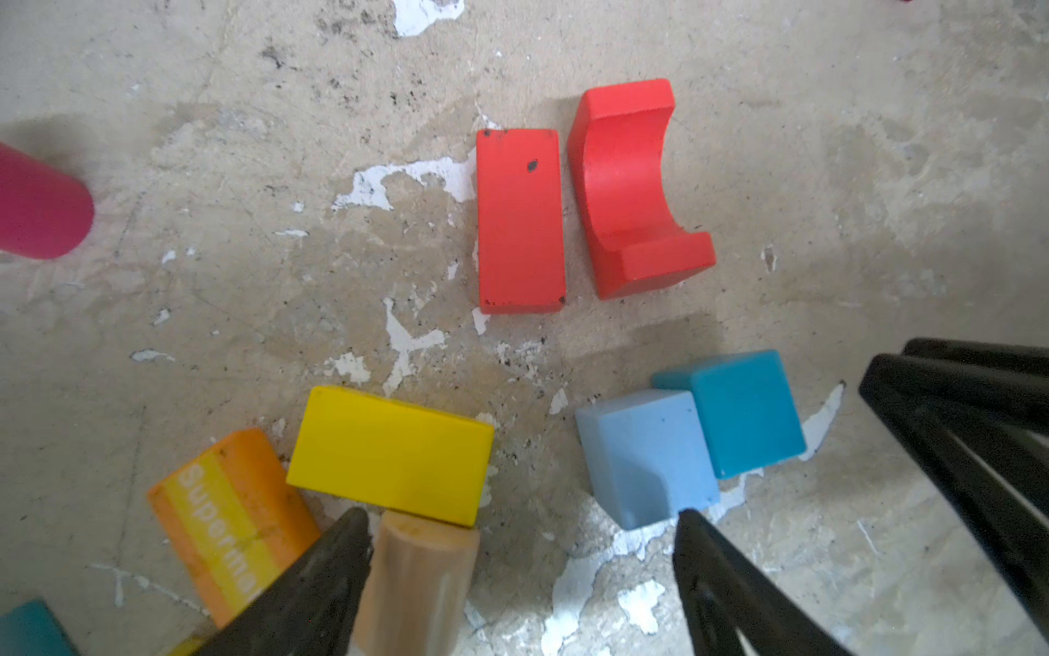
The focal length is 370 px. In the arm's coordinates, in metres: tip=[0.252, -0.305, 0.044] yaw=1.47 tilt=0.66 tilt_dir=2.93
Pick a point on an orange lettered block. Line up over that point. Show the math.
Orange lettered block: at (233, 522)
Going straight down, the gripper lands at: (510, 501)
Gap right in the picture ~ -0.081 m
Gap up in the picture ~ 0.000 m
Picture right, in the arm's axes = (cos(yaw), sin(yaw)) = (cos(1.47), sin(1.47)) = (0.101, 0.995)
Picture up, in the arm's axes = (-sin(yaw), cos(yaw)) = (-0.995, 0.101)
Move = gap right * picture right + gap up * picture up = -0.081 * (0.101, 0.995) + 0.000 * (-0.995, 0.101) = (-0.008, -0.081) m
Goal = tip + move = (0.252, -0.305) + (-0.008, -0.081) = (0.244, -0.386) m
Distance to move = sqrt((-0.008)**2 + (-0.081)**2) = 0.081 m
Already lined up (within 0.02 m)? 0.081 >= 0.02, so no
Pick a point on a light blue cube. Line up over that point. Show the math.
Light blue cube: at (646, 454)
Going straight down, the gripper lands at: (510, 501)
Gap right in the picture ~ 0.036 m
Gap up in the picture ~ 0.018 m
Picture right, in the arm's axes = (cos(yaw), sin(yaw)) = (cos(1.47), sin(1.47)) = (0.101, 0.995)
Picture up, in the arm's axes = (-sin(yaw), cos(yaw)) = (-0.995, 0.101)
Move = gap right * picture right + gap up * picture up = 0.036 * (0.101, 0.995) + 0.018 * (-0.995, 0.101) = (-0.014, 0.038) m
Goal = tip + move = (0.252, -0.305) + (-0.014, 0.038) = (0.238, -0.267) m
Distance to move = sqrt((-0.014)**2 + 0.038**2) = 0.040 m
Already lined up (within 0.02 m)? 0.040 >= 0.02, so no
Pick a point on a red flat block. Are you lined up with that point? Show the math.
Red flat block: at (519, 222)
Going straight down, the gripper lands at: (510, 501)
Gap right in the picture ~ 0.002 m
Gap up in the picture ~ 0.088 m
Picture right, in the arm's axes = (cos(yaw), sin(yaw)) = (cos(1.47), sin(1.47)) = (0.101, 0.995)
Picture up, in the arm's axes = (-sin(yaw), cos(yaw)) = (-0.995, 0.101)
Move = gap right * picture right + gap up * picture up = 0.002 * (0.101, 0.995) + 0.088 * (-0.995, 0.101) = (-0.087, 0.011) m
Goal = tip + move = (0.252, -0.305) + (-0.087, 0.011) = (0.165, -0.294) m
Distance to move = sqrt((-0.087)**2 + 0.011**2) = 0.088 m
Lined up (within 0.02 m)? 0.088 >= 0.02, so no
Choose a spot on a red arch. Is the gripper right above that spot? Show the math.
Red arch: at (630, 187)
Going straight down, the gripper lands at: (510, 501)
Gap right in the picture ~ 0.043 m
Gap up in the picture ~ 0.104 m
Picture right, in the arm's axes = (cos(yaw), sin(yaw)) = (cos(1.47), sin(1.47)) = (0.101, 0.995)
Picture up, in the arm's axes = (-sin(yaw), cos(yaw)) = (-0.995, 0.101)
Move = gap right * picture right + gap up * picture up = 0.043 * (0.101, 0.995) + 0.104 * (-0.995, 0.101) = (-0.099, 0.053) m
Goal = tip + move = (0.252, -0.305) + (-0.099, 0.053) = (0.153, -0.252) m
Distance to move = sqrt((-0.099)**2 + 0.053**2) = 0.112 m
Lined up (within 0.02 m)? 0.112 >= 0.02, so no
